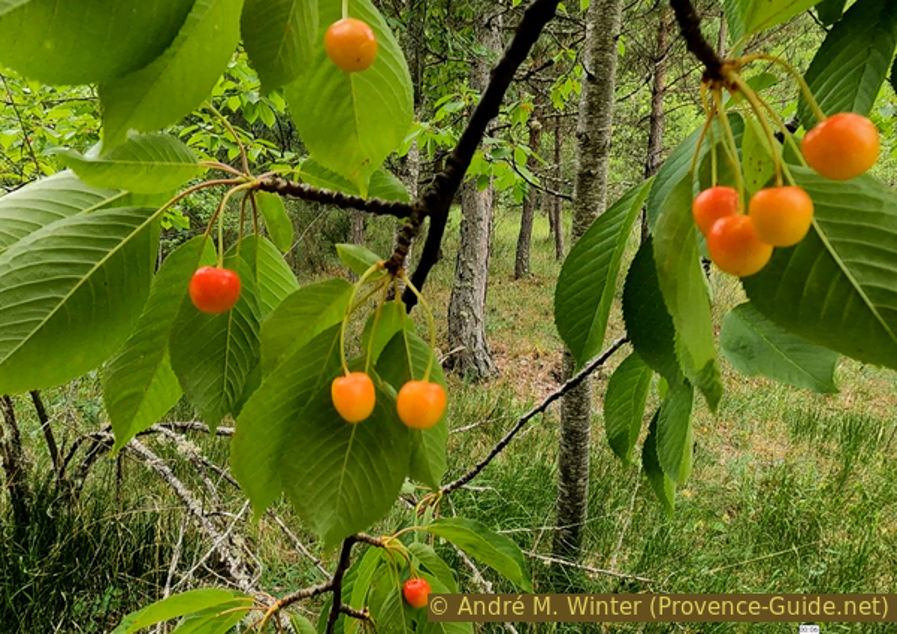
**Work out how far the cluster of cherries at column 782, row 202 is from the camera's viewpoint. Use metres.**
about 0.167 m

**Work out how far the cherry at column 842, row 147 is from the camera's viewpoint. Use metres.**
about 0.170 m

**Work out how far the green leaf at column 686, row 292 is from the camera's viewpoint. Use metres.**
about 0.183 m

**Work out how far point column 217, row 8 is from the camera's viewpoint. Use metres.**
about 0.210 m

